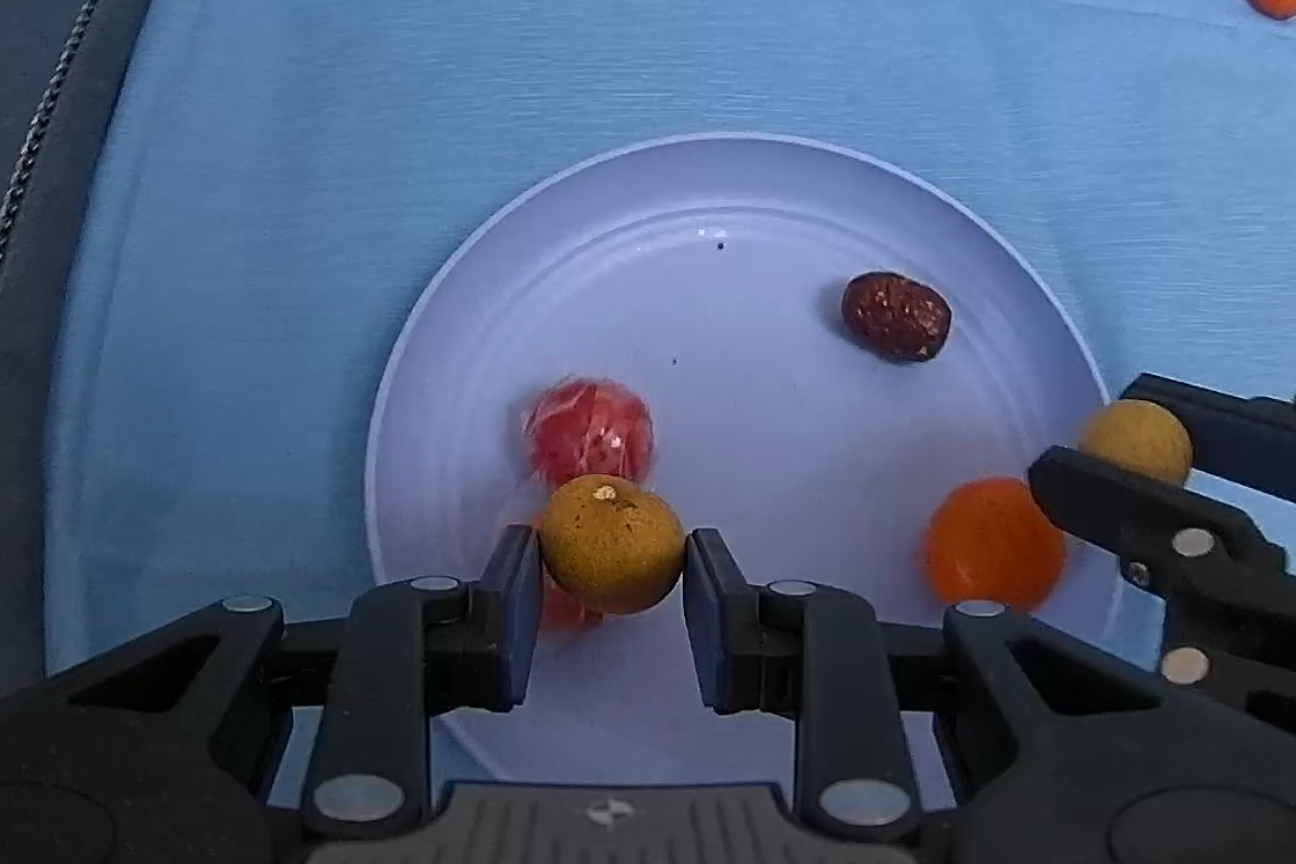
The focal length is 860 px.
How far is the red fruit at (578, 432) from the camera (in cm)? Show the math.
Actual span ≈ 3.2 cm
Endpoints: (520, 440), (652, 424)
Apparent span = √((652 - 520)² + (440 - 424)²) = 133 px
Distance from the camera = focal length × actual span / apparent span = 860 × 3.2 / 133 = 20.7 cm
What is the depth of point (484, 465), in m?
0.213
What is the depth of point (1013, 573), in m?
0.188
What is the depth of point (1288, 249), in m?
0.264
